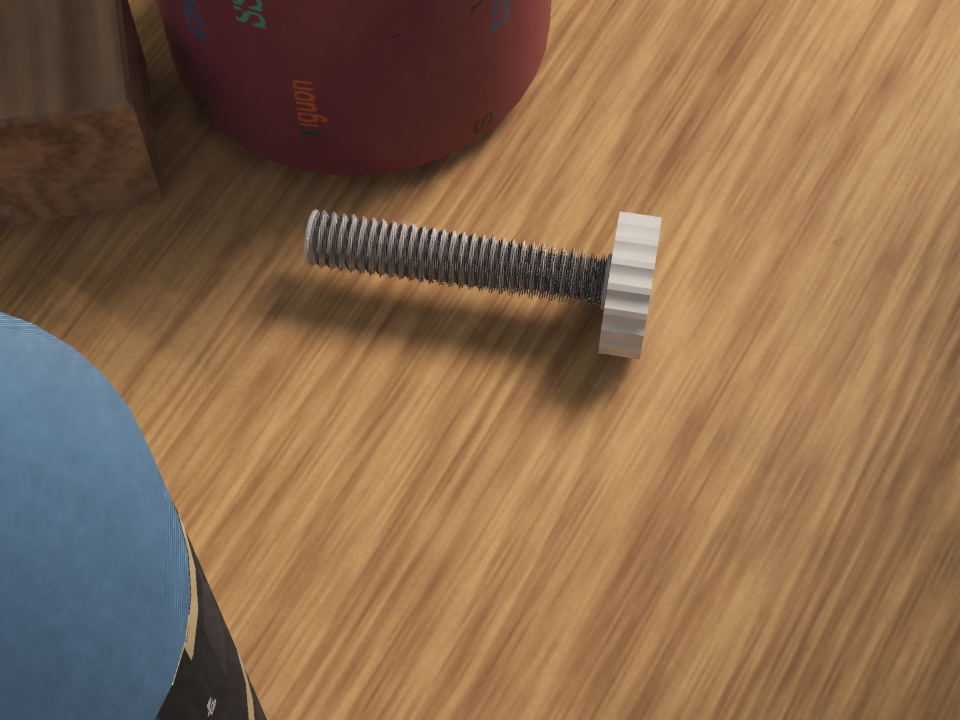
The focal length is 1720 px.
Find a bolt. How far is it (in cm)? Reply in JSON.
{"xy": [503, 266], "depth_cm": 34.4}
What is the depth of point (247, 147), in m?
0.37
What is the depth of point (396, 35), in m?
0.33
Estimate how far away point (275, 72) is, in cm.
33.8
